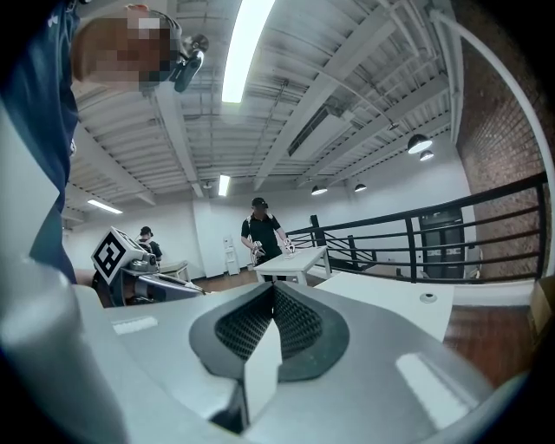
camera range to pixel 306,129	87 inches
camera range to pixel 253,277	139 inches
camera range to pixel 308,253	59 inches
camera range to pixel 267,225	71 inches
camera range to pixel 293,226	196 inches
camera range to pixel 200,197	154 inches
